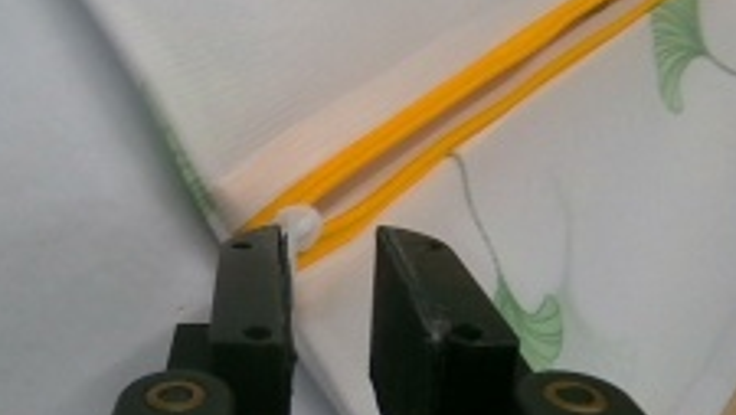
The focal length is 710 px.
Q: Of pixel (564, 312) and pixel (626, 181), which has the smaller depth?
A: Pixel (564, 312)
Q: Which is farther from the spot the photo was taken from, pixel (60, 86) or the zipper located at (531, 57)?
A: The zipper located at (531, 57)
Q: Q: distance between pixel (551, 148) and pixel (564, 312)? I need it in m.
A: 0.044 m
Q: Taking depth into account, what's the distance between the zipper located at (531, 57) and pixel (60, 86)? I need it in m.
A: 0.127 m
Q: Let me know the depth of pixel (1, 89). I need it in m.
A: 0.120 m
Q: I need the actual distance from pixel (1, 89) to pixel (626, 181), not the on-screen one. I need it in m.
A: 0.170 m
Q: Quick one: depth of pixel (551, 148)? I need it in m.
A: 0.201 m
